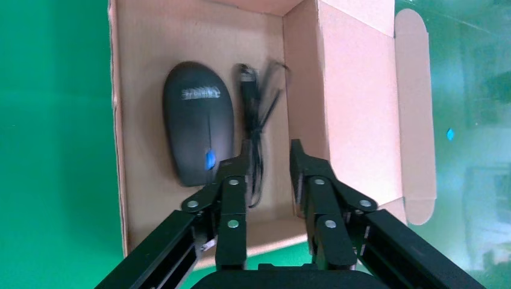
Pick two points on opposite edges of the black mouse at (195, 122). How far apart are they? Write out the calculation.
True span ≈ 5.8 cm
Opposite edges: (165, 127), (233, 117)
Apparent span = sqrt((233 - 165)^2 + (127 - 117)^2) = 69 px
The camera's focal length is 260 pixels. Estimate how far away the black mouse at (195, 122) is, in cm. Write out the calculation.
Distance from the camera = focal length * true span / apparent span = 260 * 5.8 / 69 = 21.9 cm
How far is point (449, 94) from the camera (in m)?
0.484
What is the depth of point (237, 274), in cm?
6.5
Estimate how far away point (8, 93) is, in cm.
18.5
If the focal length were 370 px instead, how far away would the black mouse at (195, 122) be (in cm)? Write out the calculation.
Distance from the camera = focal length * true span / apparent span = 370 * 5.8 / 69 = 31.1 cm
